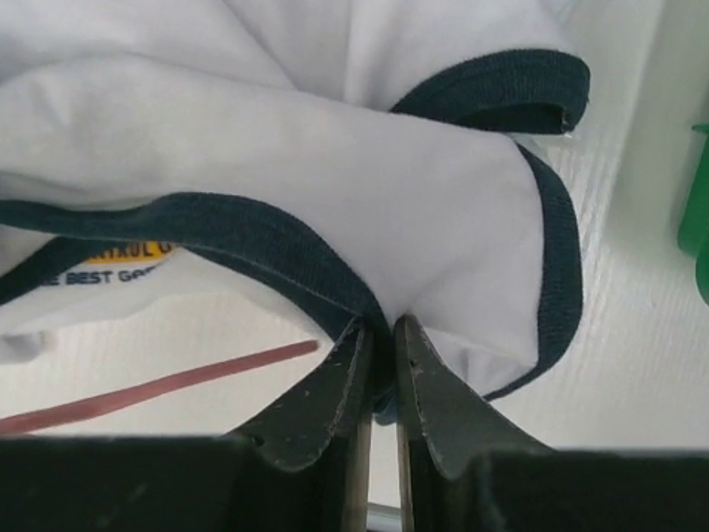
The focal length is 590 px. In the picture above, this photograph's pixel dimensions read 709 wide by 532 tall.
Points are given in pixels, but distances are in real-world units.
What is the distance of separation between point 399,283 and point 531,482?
0.404 feet

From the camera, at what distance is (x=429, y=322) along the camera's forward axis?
153mm

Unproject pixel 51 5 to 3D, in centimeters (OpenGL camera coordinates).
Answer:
(-8.4, 7.2, -16.4)

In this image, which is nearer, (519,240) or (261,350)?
(519,240)

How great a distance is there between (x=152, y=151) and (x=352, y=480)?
0.130m

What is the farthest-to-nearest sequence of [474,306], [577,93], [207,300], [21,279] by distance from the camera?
[207,300] → [21,279] → [577,93] → [474,306]

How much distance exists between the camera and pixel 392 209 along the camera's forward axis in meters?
0.160

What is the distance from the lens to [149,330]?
26.1 cm

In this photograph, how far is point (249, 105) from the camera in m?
0.166

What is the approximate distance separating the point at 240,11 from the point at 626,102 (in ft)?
0.498

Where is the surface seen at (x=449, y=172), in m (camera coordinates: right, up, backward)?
(0.026, 0.026, -0.160)

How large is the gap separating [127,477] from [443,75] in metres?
0.171

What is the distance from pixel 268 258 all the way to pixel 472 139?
0.066 meters

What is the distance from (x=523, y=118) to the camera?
19.2 centimetres

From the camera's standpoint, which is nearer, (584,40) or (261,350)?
(584,40)

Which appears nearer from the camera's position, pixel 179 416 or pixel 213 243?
pixel 213 243

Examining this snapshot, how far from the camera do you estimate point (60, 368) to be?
269 millimetres

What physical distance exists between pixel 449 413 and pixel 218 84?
0.391 ft

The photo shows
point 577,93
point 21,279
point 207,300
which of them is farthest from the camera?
point 207,300

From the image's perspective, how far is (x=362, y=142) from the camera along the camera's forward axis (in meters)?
0.164

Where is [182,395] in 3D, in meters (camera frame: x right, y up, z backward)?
(-0.076, -0.057, -0.266)

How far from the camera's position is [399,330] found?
13.3 cm

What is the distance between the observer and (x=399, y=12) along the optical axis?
0.568ft
